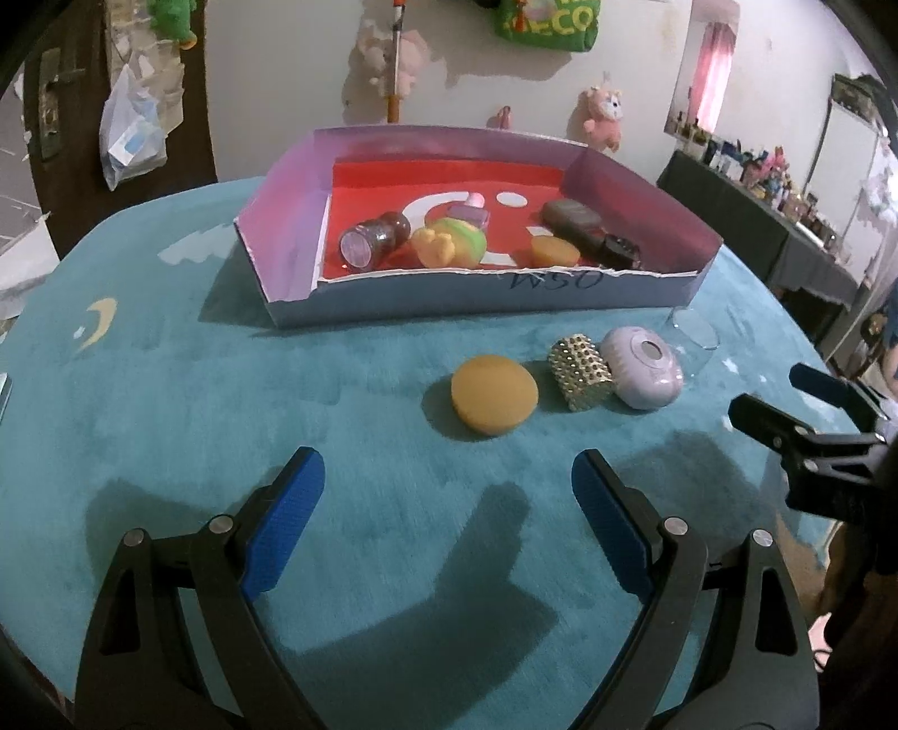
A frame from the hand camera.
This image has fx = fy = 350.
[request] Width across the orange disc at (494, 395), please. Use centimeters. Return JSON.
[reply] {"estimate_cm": 3.7}
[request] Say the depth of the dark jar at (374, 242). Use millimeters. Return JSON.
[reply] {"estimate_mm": 203}
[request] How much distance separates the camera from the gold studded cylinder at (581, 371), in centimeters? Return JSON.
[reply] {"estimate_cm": 15.2}
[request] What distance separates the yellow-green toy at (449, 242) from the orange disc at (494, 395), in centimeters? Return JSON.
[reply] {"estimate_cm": 9.7}
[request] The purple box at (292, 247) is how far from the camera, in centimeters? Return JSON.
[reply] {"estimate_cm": 21.4}
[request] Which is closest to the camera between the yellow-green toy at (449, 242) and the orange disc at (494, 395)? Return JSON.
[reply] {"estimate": "orange disc"}
